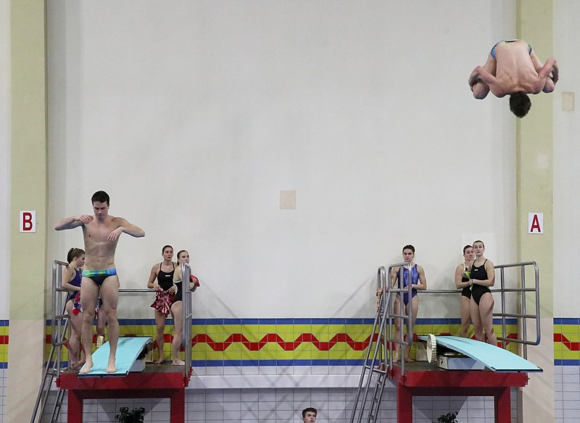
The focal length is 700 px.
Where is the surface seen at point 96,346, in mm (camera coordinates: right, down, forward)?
(-2383, 1667, 8664)

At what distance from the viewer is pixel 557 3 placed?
9734mm

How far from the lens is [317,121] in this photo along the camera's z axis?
31.4 ft

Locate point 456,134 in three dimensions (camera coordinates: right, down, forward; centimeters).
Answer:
(229, -106, 967)

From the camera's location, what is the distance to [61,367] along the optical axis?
9.05 meters

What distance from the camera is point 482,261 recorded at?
353 inches

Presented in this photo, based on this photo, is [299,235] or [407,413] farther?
[299,235]

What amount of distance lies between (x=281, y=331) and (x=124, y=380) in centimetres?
233

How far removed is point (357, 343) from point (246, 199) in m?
2.45

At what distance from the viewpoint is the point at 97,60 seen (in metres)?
9.47

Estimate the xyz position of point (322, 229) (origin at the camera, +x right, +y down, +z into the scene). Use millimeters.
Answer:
(446, 250, 9508)

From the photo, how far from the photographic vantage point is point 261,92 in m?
9.57

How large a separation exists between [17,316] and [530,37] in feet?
25.4

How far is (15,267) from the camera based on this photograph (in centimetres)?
910

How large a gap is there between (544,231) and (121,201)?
5.69m

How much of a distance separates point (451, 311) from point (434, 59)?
3.46 metres

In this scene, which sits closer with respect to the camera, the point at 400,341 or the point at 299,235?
the point at 400,341

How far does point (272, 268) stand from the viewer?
372 inches

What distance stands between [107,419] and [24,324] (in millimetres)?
1640

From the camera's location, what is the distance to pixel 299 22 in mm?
9656

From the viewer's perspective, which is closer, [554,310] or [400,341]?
[400,341]
